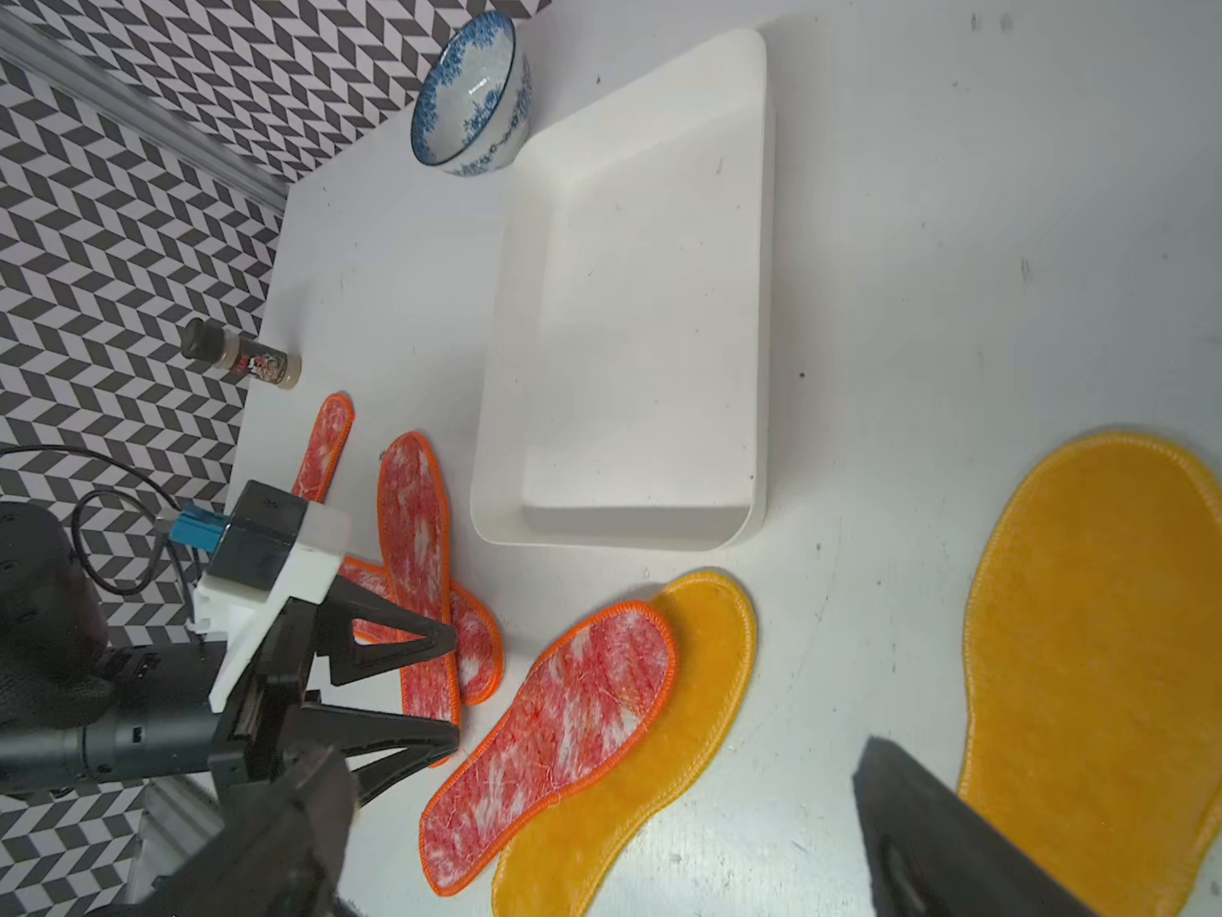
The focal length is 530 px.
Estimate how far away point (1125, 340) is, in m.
0.20
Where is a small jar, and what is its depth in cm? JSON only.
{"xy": [214, 344], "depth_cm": 54.4}
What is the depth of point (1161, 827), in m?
0.17
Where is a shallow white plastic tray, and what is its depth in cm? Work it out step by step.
Position in the image: (622, 427)
Opposite edges: (615, 545), (633, 82)
Size in pixels = √((633 - 615)² + (545 - 82)²) = 463 px
Physical size ≈ 26.7 cm
Depth = focal length × physical size / size in pixels = 530 × 26.7 / 463 = 30.6 cm
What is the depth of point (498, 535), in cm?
34.0
